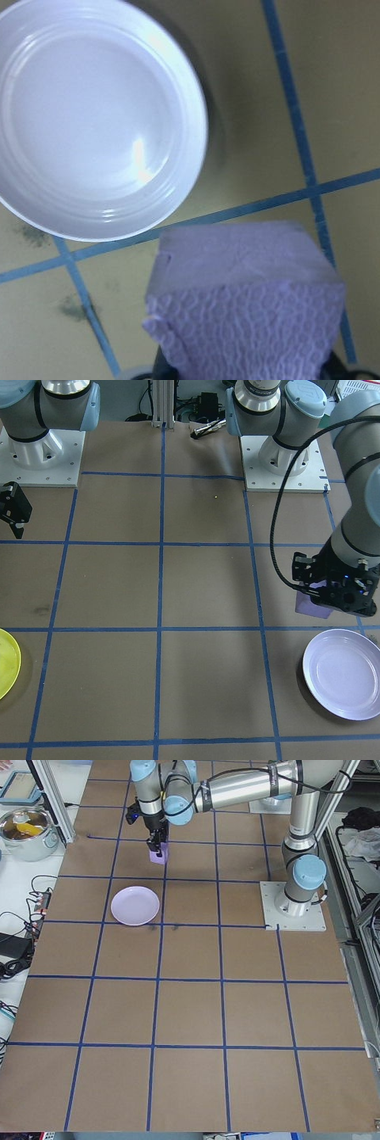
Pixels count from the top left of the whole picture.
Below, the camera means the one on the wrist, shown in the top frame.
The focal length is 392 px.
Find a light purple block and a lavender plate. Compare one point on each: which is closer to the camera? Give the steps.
Light purple block: at (248, 323), depth ~ 13.1 cm
Lavender plate: at (79, 119), depth ~ 33.5 cm
Compare the depths: 13.1 < 33.5
Answer: light purple block
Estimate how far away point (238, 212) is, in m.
0.360
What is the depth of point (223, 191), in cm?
35.4
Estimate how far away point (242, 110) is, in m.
0.333
